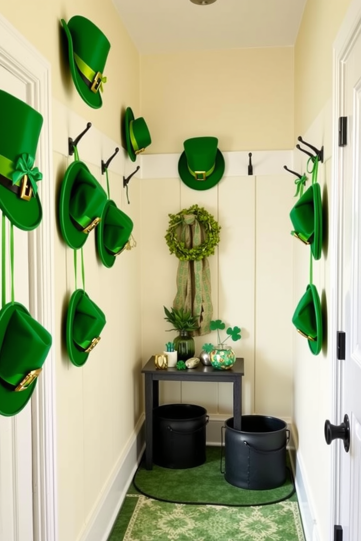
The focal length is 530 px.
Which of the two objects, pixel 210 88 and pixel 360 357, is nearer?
pixel 360 357

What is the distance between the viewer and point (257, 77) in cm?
314

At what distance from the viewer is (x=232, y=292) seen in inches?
127

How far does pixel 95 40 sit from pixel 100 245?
2.57 feet

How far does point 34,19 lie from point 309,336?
146 centimetres

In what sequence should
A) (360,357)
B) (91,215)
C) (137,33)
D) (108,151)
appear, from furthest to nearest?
(137,33)
(108,151)
(91,215)
(360,357)

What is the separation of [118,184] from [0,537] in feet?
5.63

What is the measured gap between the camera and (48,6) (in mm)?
1689

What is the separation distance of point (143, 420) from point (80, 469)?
4.16ft

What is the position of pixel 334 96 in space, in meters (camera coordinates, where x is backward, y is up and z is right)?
(-1.63, 0.53, 0.47)

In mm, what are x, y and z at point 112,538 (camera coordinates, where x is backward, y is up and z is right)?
(-2314, -1167, -295)

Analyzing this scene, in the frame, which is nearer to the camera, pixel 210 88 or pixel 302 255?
pixel 302 255

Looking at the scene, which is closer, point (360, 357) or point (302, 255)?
point (360, 357)

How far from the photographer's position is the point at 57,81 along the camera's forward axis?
5.85 ft

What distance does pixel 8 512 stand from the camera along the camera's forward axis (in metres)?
1.45

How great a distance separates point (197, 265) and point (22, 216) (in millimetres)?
1920

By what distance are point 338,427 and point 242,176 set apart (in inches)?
78.9

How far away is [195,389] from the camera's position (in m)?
3.31

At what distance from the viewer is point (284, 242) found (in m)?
3.18

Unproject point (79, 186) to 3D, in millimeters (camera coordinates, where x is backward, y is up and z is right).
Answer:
(-1873, 295, -357)

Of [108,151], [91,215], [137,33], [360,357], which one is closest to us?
[360,357]

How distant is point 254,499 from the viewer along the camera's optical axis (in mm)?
2641

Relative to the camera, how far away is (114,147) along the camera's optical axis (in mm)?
2564
